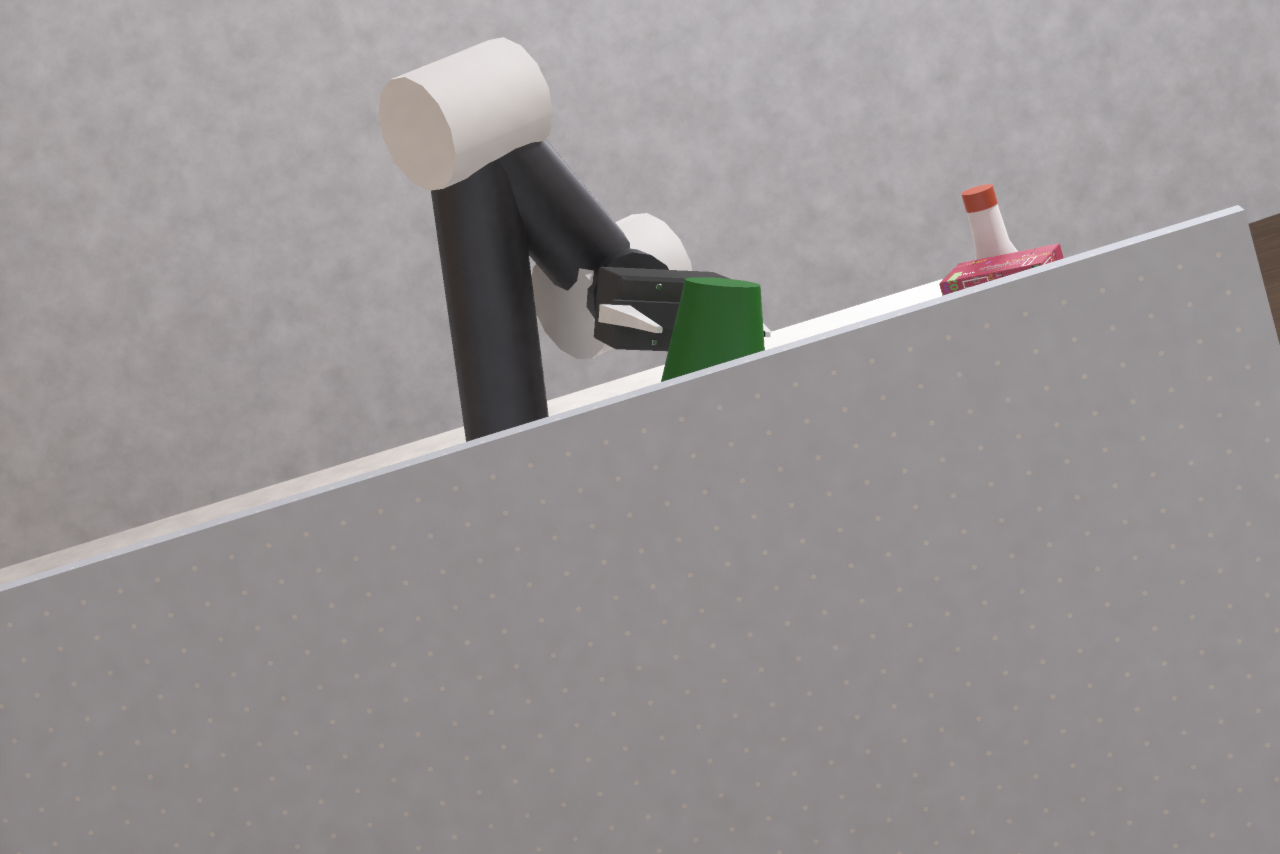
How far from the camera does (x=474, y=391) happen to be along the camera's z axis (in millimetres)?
2286

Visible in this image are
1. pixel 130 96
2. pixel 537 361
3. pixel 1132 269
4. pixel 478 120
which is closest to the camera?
pixel 1132 269

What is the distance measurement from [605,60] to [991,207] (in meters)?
2.930

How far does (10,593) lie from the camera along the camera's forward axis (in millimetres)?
1994

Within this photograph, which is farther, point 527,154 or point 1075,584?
point 527,154

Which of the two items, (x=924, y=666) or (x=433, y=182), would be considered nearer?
(x=924, y=666)

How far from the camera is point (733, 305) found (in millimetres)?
2033

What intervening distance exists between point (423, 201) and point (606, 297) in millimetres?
3234

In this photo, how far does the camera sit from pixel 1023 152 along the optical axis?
5.525 metres

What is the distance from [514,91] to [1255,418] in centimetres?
63.2

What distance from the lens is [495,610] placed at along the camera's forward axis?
2.003 meters

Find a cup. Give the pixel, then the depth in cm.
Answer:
(714, 325), 203.2 cm

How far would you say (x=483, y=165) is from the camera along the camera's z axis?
218.3cm

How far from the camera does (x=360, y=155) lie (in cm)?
533.4

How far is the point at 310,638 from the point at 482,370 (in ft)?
1.151

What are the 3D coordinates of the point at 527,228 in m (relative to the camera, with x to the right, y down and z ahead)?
(-0.092, -0.162, 2.244)

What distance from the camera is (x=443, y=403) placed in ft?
17.911

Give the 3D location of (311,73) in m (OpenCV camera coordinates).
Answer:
(-0.632, -0.680, 5.288)
